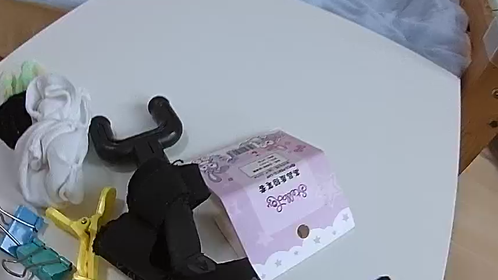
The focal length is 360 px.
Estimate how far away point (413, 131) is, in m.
0.23
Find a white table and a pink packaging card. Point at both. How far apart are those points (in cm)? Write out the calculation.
White table: pixel (228, 43), depth: about 26.1 cm
Pink packaging card: pixel (281, 200), depth: about 17.0 cm
Difference in the image plane: about 12.0 cm
Depth difference = 26.1 - 17.0 = 9.1 cm
Straight-line distance = sqrt(difference in the image plane^2 + depth difference^2) = sqrt(12.0^2 + 9.1^2) = 15.1 cm
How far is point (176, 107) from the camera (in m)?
0.22
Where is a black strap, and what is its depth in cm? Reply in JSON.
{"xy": [170, 229], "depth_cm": 13.5}
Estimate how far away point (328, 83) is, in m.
0.25
